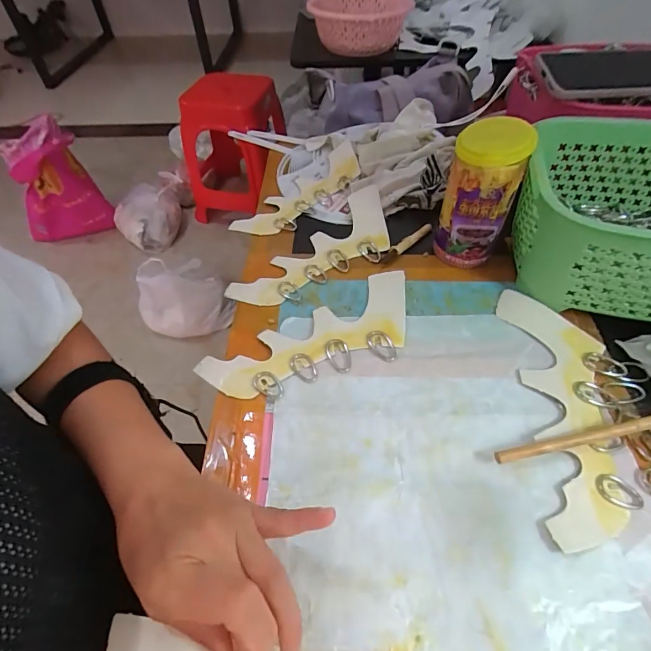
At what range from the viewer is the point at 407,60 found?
33.48 inches

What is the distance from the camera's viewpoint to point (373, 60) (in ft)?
2.795

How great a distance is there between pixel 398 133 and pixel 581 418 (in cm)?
38.4

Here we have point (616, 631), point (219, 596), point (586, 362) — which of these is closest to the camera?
point (219, 596)

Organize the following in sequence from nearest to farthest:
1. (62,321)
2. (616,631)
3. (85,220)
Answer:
(616,631)
(62,321)
(85,220)

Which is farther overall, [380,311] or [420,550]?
[380,311]

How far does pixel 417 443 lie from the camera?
0.310 metres

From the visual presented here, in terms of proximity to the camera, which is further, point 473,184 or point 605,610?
point 473,184

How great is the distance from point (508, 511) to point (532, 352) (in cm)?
14.7

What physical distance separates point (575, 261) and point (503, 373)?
11.1 centimetres

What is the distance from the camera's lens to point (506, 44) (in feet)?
2.779

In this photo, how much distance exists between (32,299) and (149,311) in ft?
3.438

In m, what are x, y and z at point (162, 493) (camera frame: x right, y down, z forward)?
(-0.099, 0.101, 0.243)

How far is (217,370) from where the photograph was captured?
0.353 meters

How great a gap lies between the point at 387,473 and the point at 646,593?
0.550 ft

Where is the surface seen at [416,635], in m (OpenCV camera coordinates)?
(0.053, 0.181, 0.239)

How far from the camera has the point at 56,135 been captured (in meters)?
1.389

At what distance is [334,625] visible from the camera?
242 millimetres

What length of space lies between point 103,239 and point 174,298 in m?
0.705

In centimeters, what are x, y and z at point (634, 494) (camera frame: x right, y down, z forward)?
(21.6, 11.8, 28.3)

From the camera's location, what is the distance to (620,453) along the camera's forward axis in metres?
0.300

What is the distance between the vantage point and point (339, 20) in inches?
31.12

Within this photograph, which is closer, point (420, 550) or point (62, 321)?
point (420, 550)
